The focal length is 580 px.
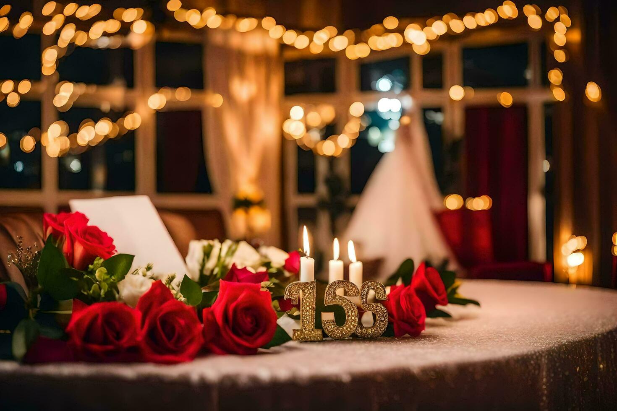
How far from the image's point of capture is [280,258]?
143 cm

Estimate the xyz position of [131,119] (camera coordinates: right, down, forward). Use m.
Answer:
(-1.58, -0.77, 5.21)

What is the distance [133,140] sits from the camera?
17.4 ft

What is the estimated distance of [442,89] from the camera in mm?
5539

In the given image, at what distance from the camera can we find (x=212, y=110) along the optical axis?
538cm

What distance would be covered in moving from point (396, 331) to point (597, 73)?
3958 mm

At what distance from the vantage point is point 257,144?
218 inches

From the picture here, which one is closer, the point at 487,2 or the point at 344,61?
the point at 487,2

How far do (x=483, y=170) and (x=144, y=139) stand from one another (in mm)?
3063

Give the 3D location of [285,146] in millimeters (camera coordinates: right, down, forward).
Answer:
(-233, -586, 5844)

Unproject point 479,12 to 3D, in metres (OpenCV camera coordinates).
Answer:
(1.37, -1.54, 4.65)

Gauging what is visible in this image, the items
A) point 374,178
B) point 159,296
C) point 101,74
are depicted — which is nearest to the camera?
point 159,296

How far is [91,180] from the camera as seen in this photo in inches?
203

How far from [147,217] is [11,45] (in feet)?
12.2

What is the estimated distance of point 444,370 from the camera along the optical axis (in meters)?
0.79

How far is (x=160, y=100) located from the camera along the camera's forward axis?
535cm

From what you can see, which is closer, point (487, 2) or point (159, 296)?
point (159, 296)

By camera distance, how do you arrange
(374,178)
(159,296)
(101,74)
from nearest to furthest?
(159,296), (374,178), (101,74)

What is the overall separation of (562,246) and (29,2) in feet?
14.7

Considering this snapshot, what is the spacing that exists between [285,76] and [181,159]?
1355 mm

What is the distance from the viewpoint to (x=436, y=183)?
525 cm

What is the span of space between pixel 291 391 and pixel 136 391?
19 centimetres
